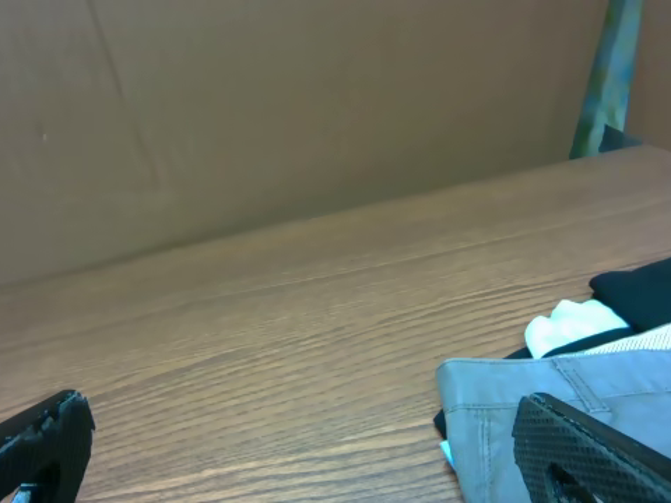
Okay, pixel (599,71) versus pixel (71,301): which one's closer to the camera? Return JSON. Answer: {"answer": "pixel (71,301)"}
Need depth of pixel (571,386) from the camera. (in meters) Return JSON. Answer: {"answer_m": 0.283}
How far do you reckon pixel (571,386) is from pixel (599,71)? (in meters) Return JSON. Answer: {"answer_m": 0.612}
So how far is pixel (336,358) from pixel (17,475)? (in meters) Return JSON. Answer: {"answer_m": 0.319}
